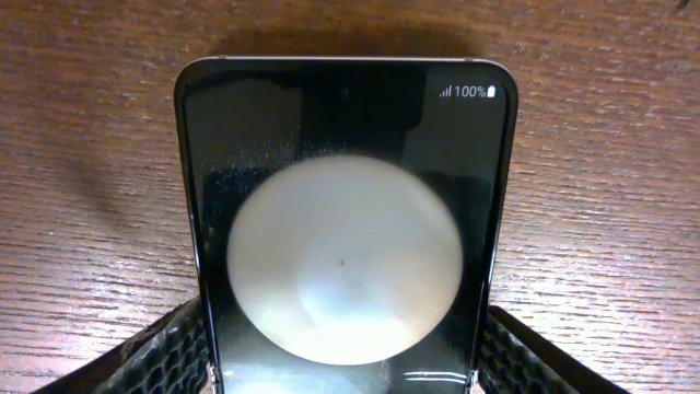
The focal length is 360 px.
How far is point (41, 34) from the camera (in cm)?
7.6
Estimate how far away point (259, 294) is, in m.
0.077
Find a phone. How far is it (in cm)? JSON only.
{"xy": [417, 114], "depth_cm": 7.0}
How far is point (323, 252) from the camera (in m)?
0.073
